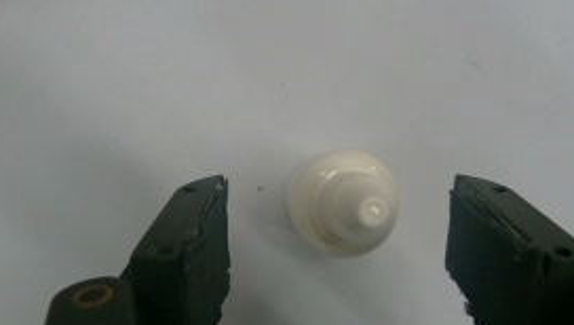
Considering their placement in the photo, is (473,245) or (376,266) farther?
(376,266)

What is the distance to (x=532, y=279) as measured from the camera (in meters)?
0.070

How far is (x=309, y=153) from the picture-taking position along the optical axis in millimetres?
177

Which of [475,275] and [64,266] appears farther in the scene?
[64,266]

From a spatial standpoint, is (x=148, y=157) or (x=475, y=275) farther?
(x=148, y=157)

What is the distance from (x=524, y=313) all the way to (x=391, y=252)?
0.347 feet

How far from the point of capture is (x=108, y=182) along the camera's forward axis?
176 mm

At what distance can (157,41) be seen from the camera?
0.177 m

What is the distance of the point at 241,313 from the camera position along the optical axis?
0.175 metres

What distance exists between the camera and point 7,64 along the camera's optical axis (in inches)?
6.93

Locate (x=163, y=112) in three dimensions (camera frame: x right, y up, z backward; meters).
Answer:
(-0.047, 0.019, -0.177)

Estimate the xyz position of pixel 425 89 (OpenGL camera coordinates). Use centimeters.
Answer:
(5.4, 2.8, -17.9)

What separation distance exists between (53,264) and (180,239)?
12.4 centimetres

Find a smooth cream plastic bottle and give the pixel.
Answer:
(342,203)

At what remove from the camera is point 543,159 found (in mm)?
180

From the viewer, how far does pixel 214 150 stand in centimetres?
17.7

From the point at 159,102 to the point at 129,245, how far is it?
0.183 feet
